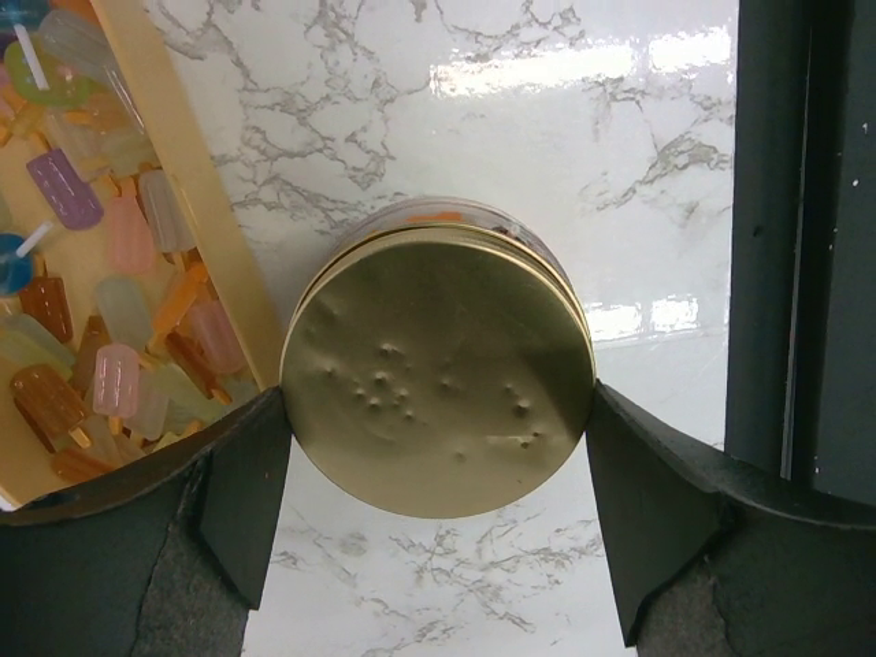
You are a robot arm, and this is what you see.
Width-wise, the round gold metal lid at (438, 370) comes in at 7.8 centimetres.
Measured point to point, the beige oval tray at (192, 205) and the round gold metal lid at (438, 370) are 9.2 centimetres apart.
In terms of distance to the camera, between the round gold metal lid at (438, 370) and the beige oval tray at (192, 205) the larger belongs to the beige oval tray.
